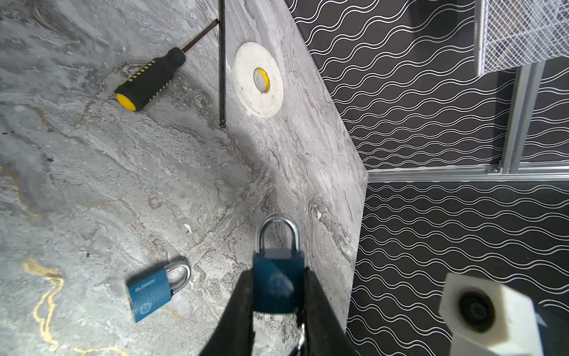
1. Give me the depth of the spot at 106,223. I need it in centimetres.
19.3
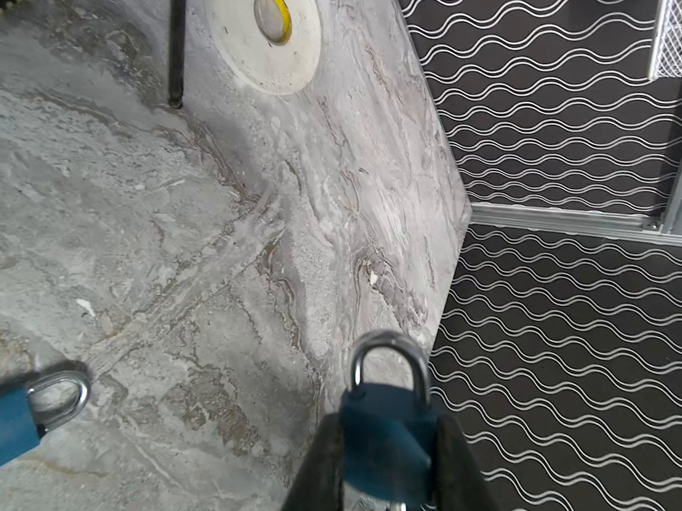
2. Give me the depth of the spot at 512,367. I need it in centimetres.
66.5
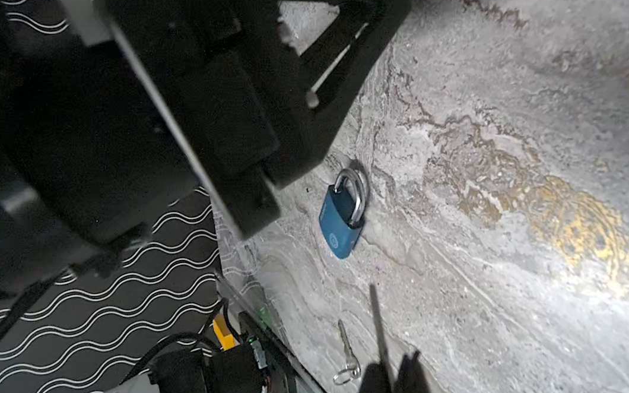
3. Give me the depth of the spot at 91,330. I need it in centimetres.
76.9
